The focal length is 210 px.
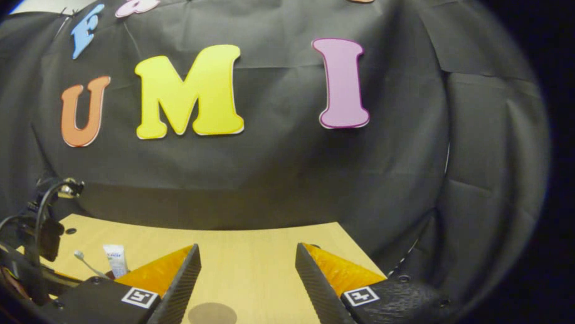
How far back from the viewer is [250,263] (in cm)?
42.2

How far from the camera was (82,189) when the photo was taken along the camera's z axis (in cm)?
43.0

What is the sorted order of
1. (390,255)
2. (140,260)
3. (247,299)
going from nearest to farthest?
(247,299) → (140,260) → (390,255)

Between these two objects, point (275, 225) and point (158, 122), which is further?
point (275, 225)

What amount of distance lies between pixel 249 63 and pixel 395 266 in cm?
109.6

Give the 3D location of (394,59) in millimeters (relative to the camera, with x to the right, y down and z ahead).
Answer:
(385, -381, 538)

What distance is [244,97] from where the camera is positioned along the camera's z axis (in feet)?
1.728

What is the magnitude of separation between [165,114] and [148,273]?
0.560 m

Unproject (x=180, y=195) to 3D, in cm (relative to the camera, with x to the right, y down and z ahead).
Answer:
(-30.3, 11.3, 51.6)

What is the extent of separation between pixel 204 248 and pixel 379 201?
56.1 centimetres

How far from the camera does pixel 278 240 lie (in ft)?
1.728

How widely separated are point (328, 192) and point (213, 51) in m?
0.599

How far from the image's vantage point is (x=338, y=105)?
54.5 cm

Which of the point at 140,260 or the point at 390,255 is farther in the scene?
the point at 390,255

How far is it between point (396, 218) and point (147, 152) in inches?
34.49

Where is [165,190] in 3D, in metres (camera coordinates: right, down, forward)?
(-0.351, 0.097, 0.504)

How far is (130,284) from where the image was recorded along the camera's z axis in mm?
63

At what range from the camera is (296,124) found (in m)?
0.548

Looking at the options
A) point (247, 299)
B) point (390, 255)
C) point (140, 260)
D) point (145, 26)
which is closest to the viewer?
point (247, 299)

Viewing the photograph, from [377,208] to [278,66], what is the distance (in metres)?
0.595

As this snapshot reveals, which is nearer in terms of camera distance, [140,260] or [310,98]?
[140,260]

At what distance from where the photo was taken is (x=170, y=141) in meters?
0.512

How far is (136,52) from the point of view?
17.41 inches
